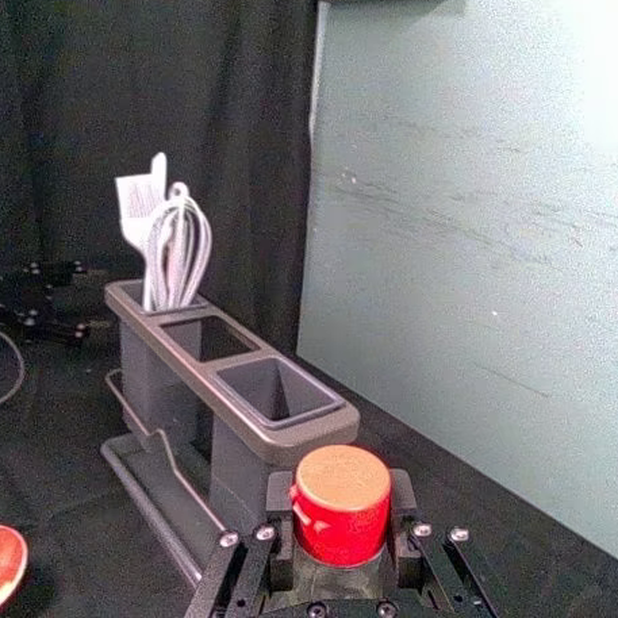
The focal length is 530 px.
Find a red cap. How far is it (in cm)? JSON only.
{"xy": [342, 506], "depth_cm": 13.2}
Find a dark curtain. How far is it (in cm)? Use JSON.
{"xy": [115, 91], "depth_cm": 87.0}
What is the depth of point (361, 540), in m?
0.136
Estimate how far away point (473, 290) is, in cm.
81.2
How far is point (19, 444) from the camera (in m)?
0.468
